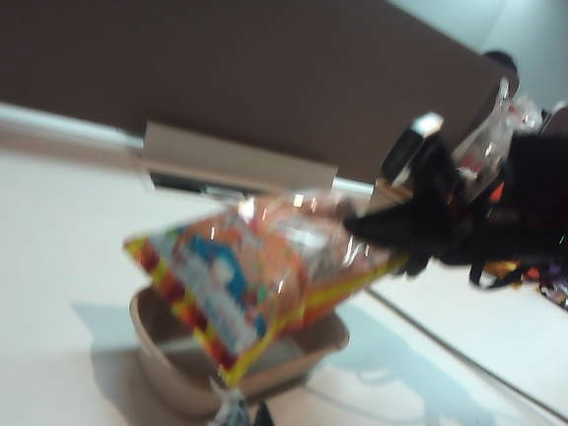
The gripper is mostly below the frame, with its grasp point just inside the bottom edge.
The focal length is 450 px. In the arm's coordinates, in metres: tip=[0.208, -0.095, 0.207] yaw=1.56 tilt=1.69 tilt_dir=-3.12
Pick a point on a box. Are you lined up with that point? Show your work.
Box: at (180, 386)
Where the gripper would land if lowered straight down: below the image
Error right in the image ≈ -0.019 m
Error up in the image ≈ 0.159 m
Image right, in the arm's axes = (cos(yaw), sin(yaw)) = (cos(1.56), sin(1.56)) = (0.011, 1.000)
Image up, in the arm's axes = (-sin(yaw), cos(yaw)) = (-1.000, 0.011)
Move = error right * image right + error up * image up = -0.019 * (0.011, 1.000) + 0.159 * (-1.000, 0.011) = (-0.159, -0.017) m
Goal = tip + move = (0.208, -0.095) + (-0.159, -0.017) = (0.049, -0.112) m
Length of the move = sqrt((-0.159)^2 + (-0.017)^2) = 0.160 m
Lined up (within 0.02 m)? 0.160 >= 0.02, so no
